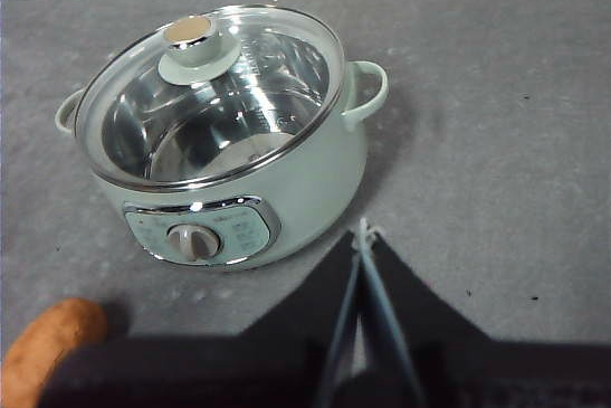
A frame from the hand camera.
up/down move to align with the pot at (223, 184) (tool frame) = Down: 8.7 cm.
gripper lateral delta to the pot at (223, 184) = Left: 10.3 cm.
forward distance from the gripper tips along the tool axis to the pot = 21.4 cm.
